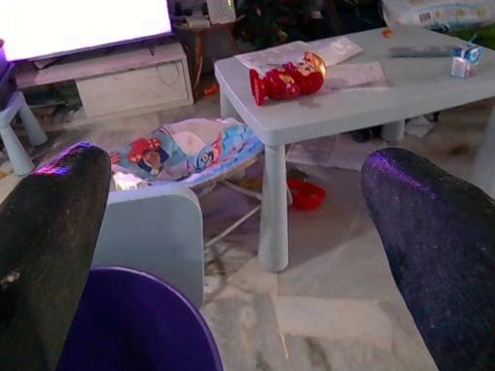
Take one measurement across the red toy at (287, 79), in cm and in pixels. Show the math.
True size ≈ 18.1 cm
Opposite edges: (252, 90), (325, 68)
Size in pixels = √((325 - 252)² + (90 - 68)²) = 76 px
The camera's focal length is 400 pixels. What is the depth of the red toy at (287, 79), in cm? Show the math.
Depth = focal length · true size / size in pixels = 400 · 18.1 / 76 = 95.3 cm
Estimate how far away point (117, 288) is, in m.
0.420
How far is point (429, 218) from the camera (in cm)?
7.4
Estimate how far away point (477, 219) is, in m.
0.066
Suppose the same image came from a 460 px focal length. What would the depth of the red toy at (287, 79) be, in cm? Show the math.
Depth = focal length · true size / size in pixels = 460 · 18.1 / 76 = 109.6 cm
